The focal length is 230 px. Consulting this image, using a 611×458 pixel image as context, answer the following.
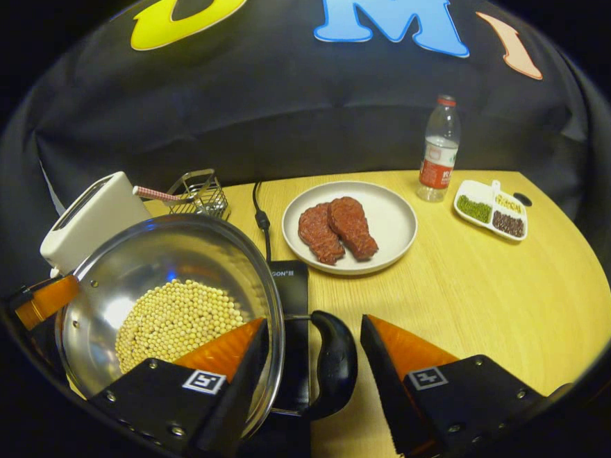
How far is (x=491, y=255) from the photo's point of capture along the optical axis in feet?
0.85

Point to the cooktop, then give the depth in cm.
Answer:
[292, 287], 21.2 cm

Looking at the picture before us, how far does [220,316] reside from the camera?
0.592 ft

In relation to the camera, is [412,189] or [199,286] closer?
[199,286]

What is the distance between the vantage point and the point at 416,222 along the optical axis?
0.30 meters

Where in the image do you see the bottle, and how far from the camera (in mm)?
(439, 153), 310 mm

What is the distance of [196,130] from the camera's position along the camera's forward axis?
388 millimetres

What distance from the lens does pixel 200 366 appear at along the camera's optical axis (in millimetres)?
75

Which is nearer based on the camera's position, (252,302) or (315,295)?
(252,302)

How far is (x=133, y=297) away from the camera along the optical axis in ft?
0.64

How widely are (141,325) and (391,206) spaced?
0.42 m

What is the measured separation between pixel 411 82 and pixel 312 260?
43.9 centimetres

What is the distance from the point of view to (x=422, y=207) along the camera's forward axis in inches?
14.78

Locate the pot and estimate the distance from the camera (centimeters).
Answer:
[170,273], 21.7 centimeters

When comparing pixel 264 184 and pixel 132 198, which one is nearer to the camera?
pixel 132 198

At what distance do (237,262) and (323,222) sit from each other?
0.19 m

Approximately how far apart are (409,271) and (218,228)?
250 millimetres

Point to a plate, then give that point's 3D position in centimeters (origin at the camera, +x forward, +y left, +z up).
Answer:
(396, 218), at (35.0, -15.1, 2.0)

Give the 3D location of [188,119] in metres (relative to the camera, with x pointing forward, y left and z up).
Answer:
(0.365, 0.246, 0.259)

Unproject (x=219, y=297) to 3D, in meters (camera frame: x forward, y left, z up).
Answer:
(0.196, 0.085, -0.075)

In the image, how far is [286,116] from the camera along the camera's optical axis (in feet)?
1.29

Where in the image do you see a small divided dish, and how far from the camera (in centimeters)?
(491, 210), 30.8 centimeters
